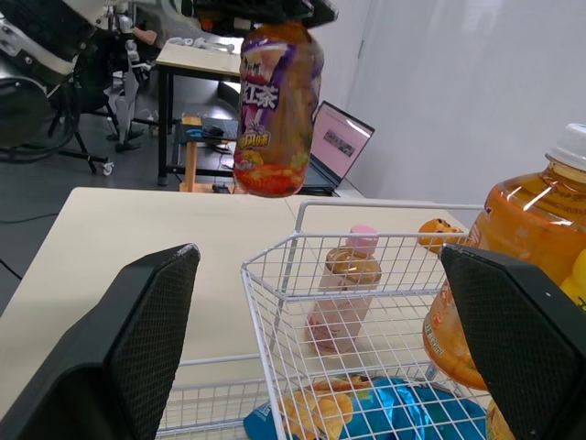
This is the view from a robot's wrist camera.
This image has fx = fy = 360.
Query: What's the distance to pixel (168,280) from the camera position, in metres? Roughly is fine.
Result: Around 0.08 metres.
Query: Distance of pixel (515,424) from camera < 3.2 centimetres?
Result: no
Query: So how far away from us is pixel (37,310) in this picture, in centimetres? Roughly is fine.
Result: The camera is 40 centimetres from pixel (37,310).
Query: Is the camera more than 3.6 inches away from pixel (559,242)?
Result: yes
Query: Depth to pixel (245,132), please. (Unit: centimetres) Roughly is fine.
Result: I'd estimate 24 centimetres.
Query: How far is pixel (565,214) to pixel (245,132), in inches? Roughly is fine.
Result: Around 7 inches.
